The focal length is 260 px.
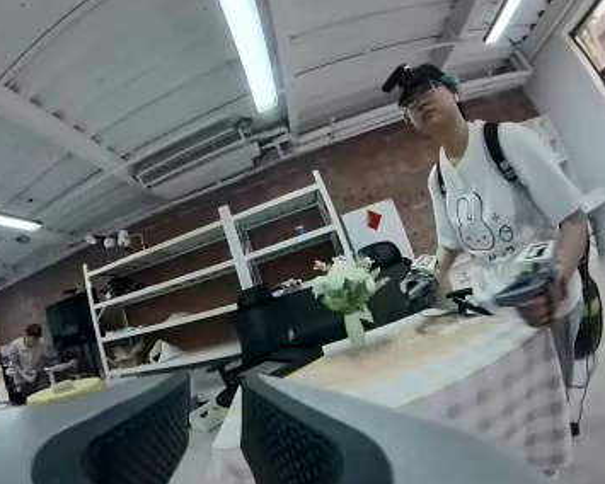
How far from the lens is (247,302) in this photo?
6.677 ft

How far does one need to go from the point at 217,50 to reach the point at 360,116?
168.5cm

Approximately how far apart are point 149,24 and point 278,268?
257.6 cm

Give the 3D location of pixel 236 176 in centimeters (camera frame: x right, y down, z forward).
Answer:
(-78.8, -82.0, 305.2)

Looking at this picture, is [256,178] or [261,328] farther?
[256,178]

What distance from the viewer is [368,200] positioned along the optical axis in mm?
3141

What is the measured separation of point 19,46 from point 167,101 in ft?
4.153

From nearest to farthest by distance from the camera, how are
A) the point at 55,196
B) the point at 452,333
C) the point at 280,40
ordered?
the point at 452,333 → the point at 280,40 → the point at 55,196

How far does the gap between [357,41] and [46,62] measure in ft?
8.419

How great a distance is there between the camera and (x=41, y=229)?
2.519m

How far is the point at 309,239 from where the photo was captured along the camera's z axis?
2544 mm

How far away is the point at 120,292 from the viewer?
2.442 meters

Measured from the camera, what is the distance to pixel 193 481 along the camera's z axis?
1.224m

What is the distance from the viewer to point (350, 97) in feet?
9.920

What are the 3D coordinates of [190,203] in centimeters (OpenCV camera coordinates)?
(-145.6, -52.5, 314.3)

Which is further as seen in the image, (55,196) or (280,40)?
(55,196)

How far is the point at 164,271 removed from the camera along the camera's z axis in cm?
300.1

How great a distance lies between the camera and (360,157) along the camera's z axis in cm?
321.1

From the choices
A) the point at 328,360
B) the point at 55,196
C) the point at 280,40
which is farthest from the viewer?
the point at 55,196

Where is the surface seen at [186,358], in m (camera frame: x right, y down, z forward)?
(-1.173, 1.269, 2.388)

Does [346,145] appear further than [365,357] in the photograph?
Yes

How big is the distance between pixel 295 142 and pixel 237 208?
105.9 centimetres

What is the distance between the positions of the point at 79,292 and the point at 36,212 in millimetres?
1285
